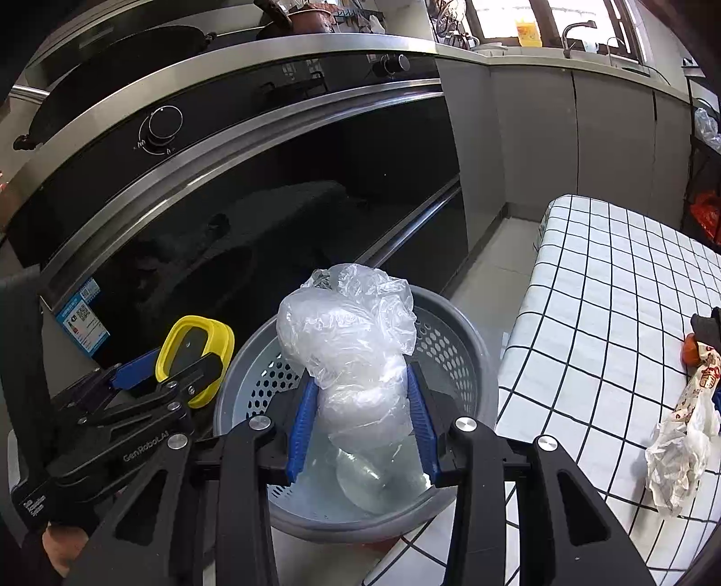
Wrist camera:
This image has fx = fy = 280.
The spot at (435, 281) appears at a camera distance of 77.5 centimetres.
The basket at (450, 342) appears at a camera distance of 26.5 centimetres.
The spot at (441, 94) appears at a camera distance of 54.6 centimetres.
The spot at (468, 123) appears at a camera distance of 68.2 centimetres.
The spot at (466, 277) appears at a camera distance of 95.7 centimetres.
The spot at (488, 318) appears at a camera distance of 80.7 centimetres.
